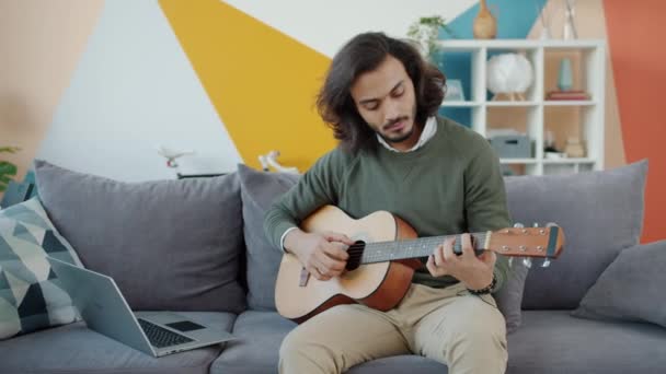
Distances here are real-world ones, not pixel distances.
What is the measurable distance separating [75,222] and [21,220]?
0.53ft

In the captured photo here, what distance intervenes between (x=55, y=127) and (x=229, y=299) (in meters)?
2.11

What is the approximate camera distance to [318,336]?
1.59m

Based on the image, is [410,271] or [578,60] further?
[578,60]

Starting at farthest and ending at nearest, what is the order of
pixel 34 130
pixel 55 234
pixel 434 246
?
pixel 34 130 → pixel 55 234 → pixel 434 246

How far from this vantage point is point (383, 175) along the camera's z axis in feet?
5.94

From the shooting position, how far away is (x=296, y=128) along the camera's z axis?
382 centimetres

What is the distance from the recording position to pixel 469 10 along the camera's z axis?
383 cm

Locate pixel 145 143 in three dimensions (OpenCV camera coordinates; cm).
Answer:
(-104, -24, 377)

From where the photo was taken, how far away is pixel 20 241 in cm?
199

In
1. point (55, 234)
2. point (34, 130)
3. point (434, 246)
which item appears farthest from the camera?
point (34, 130)

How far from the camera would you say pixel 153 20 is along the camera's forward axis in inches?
147

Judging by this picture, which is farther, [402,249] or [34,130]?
[34,130]

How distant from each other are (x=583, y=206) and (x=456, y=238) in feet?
2.45

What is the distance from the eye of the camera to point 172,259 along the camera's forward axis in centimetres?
213

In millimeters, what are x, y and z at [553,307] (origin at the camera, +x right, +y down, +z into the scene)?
(653, 358, 2012)

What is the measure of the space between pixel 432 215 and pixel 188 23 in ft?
8.16

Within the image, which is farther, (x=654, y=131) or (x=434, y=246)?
(x=654, y=131)

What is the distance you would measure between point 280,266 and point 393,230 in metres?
0.45

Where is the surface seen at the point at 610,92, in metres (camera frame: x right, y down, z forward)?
(1.57, -0.54, 3.85)

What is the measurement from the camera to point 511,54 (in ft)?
11.9

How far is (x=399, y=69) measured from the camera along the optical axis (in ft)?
5.78

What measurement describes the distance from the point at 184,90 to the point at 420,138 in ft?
7.52
